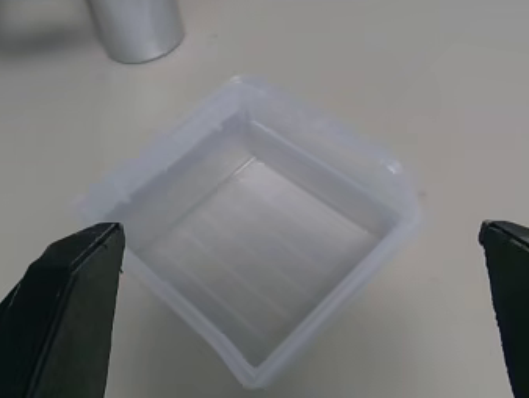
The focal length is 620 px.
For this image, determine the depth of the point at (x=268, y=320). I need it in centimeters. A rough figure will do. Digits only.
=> 26
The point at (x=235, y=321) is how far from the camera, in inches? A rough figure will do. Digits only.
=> 10
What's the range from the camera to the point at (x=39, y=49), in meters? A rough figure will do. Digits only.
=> 0.42
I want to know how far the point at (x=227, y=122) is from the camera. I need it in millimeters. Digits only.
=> 306
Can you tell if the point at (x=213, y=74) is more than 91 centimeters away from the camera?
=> no
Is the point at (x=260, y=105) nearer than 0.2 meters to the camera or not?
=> no
